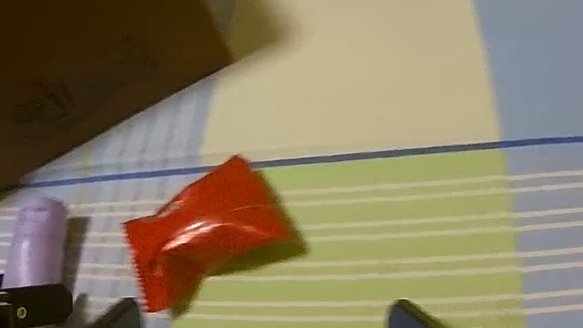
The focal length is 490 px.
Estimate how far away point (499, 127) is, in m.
0.205
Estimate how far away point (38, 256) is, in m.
0.219
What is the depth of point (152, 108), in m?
0.276
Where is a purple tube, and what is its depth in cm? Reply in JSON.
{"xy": [37, 246], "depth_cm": 22.1}
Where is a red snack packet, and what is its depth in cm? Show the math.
Location: (223, 213)
Edges: (136, 268), (269, 192)
Size in pixels = √((269 − 136)² + (268 − 192)²) = 153 px
True size ≈ 6.7 cm
Distance from the camera = focal length × true size / size in pixels = 490 × 6.7 / 153 = 21.5 cm
